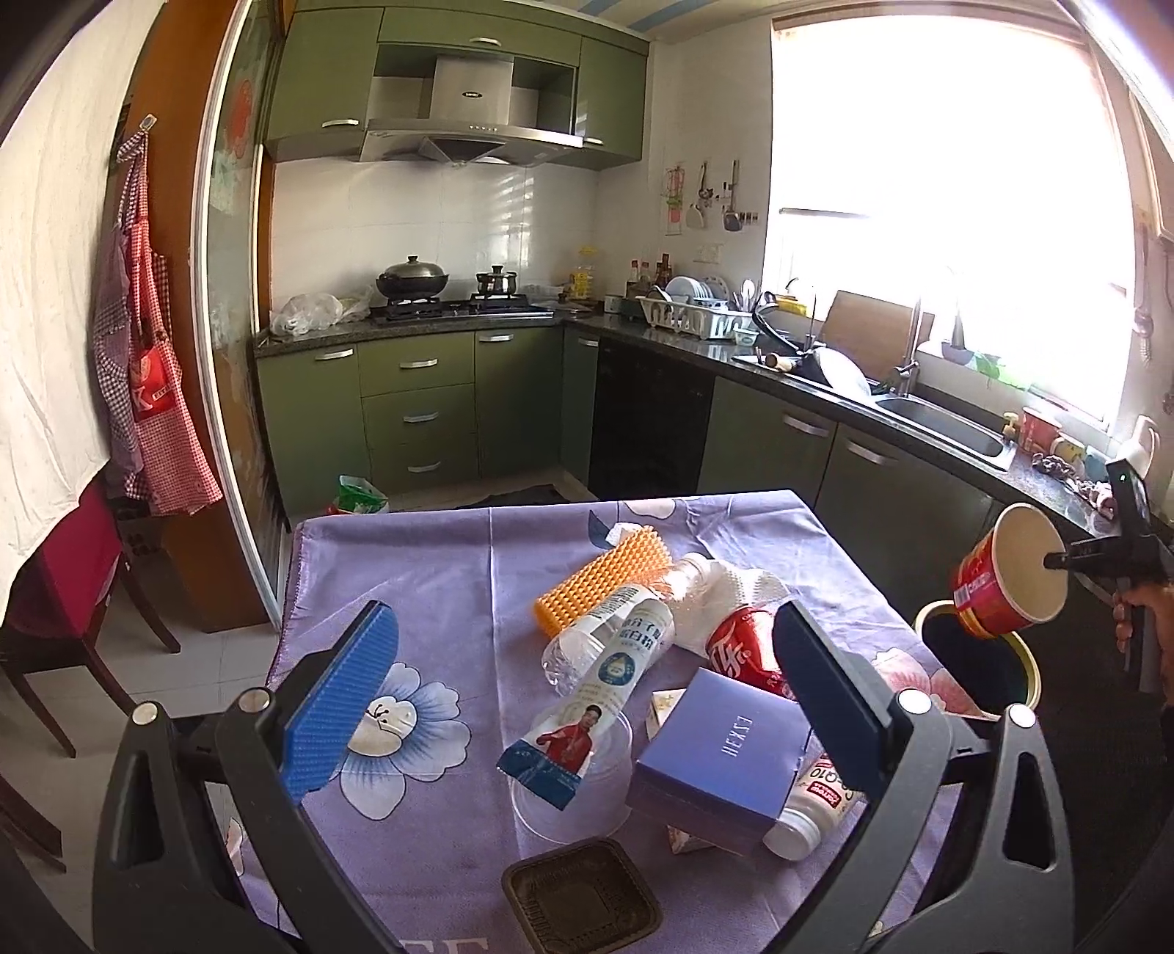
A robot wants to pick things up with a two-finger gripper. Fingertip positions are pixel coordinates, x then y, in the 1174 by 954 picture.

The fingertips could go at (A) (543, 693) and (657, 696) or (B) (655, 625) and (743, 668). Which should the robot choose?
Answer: A

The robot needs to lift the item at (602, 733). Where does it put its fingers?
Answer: [[558, 686], [640, 732]]

